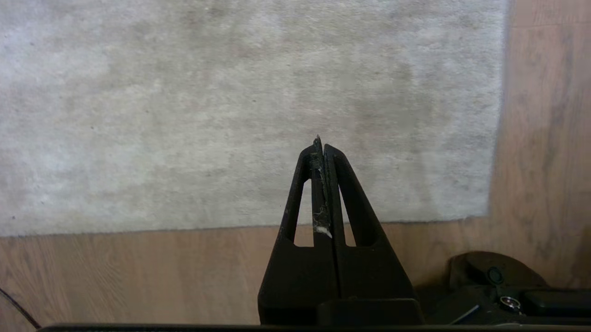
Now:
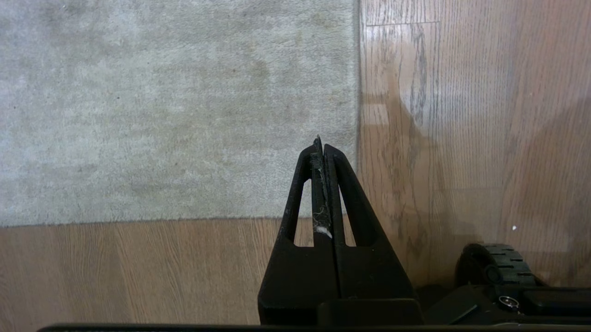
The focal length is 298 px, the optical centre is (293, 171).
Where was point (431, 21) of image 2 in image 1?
[582, 21]
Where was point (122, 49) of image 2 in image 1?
[262, 51]
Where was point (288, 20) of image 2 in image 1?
[436, 21]
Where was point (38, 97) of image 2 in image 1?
[171, 101]
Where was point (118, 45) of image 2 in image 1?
[258, 47]
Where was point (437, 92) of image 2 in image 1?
[582, 94]
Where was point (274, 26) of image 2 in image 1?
[421, 28]
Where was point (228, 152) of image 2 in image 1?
[365, 156]
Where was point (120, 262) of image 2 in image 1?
[240, 267]
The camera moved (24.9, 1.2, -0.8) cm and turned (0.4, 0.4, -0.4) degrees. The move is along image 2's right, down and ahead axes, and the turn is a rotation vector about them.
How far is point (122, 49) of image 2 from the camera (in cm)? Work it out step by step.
Same point in image 1: (262, 51)
Lens distortion: small
Without the rotation = (262, 51) rotated by (-0.4, -0.4, 0.4) degrees = (261, 53)
Disparity in x = 261 - 122 = 139 px
Pixels from centre = 261 - 293 = -32 px
Depth = (focal length × move right - pixels from centre × move ahead) / disparity = (298 × 24.9 - (-32) × (-0.8)) / 139 = (7420.2 - 25.6) / 139 = 7394.6 / 139 = 53.2 cm
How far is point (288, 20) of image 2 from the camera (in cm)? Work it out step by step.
Same point in image 1: (436, 21)
Lens distortion: small
Without the rotation = (436, 21) rotated by (-0.4, -0.4, 0.4) degrees = (434, 25)
Disparity in x = 434 - 288 = 146 px
Pixels from centre = 434 - 293 = 141 px
Depth = (focal length × move right - pixels from centre × move ahead) / disparity = (298 × 24.9 - 141 × (-0.8)) / 146 = (7420.2 - (-112.8)) / 146 = 7533 / 146 = 51.6 cm
